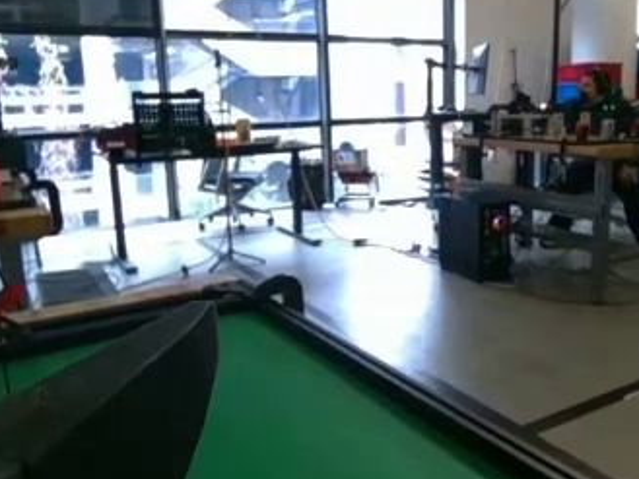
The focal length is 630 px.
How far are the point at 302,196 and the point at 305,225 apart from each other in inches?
10.74

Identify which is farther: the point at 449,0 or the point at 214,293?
the point at 449,0

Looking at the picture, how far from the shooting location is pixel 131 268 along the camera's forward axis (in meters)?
3.720

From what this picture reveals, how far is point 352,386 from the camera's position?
58.0 cm

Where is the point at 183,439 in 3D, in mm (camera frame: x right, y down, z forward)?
(-20, 29, 95)

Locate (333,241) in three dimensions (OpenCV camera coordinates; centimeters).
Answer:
(10.5, 1.1, 437.9)

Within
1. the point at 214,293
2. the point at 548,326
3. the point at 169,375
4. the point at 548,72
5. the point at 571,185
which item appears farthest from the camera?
the point at 548,72

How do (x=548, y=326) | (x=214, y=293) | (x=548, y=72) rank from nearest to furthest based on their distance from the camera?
(x=214, y=293)
(x=548, y=326)
(x=548, y=72)

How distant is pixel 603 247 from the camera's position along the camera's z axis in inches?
120.27

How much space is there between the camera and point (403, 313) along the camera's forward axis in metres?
2.962

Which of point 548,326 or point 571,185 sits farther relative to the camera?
point 571,185

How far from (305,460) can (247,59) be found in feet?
15.191

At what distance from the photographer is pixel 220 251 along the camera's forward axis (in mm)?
4066

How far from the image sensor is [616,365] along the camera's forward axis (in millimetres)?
2291

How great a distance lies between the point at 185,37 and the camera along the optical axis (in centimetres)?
463.8

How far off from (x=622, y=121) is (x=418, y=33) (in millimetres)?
2369

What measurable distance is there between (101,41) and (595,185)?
338.1cm

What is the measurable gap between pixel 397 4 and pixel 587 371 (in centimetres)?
367.5

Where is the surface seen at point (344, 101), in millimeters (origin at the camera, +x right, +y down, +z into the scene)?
(211, -1100, 5026)

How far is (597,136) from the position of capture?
3194mm

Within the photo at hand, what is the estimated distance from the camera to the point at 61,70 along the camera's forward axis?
4.417 m

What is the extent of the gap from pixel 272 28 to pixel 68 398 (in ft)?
16.500

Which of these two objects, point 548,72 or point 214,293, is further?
point 548,72
